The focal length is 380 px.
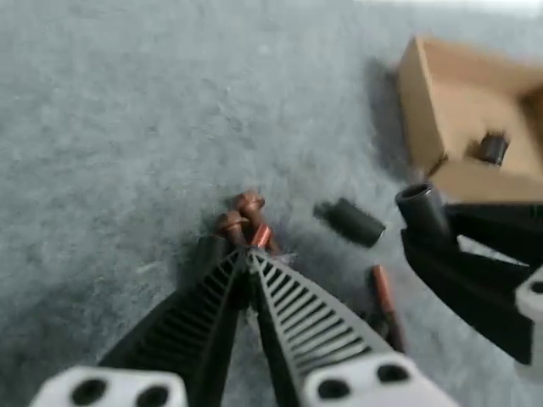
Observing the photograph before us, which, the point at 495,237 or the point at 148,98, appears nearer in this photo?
the point at 495,237

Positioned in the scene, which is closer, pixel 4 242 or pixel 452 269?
pixel 452 269

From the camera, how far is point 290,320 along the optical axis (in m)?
0.097

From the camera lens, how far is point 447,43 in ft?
1.089

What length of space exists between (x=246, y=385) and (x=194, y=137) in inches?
6.13

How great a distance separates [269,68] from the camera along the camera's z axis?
31.9cm

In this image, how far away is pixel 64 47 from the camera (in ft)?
0.916

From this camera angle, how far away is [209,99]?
0.280m

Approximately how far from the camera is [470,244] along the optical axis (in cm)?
25.4

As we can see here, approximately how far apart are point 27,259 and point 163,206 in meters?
0.070

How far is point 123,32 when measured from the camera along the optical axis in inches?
12.01

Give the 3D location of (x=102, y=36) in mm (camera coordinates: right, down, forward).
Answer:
(-131, -130, 297)

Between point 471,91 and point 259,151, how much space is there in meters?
0.235

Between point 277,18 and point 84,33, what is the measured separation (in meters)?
0.174

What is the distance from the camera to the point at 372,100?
0.324 m

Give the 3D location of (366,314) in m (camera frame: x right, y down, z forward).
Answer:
(0.051, 0.059, 0.205)

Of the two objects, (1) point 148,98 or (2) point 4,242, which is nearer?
(2) point 4,242

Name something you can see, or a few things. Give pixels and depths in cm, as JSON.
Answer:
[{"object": "spare sleeve", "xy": [355, 222], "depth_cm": 22.9}, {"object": "lone bolt", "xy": [383, 295], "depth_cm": 21.3}]
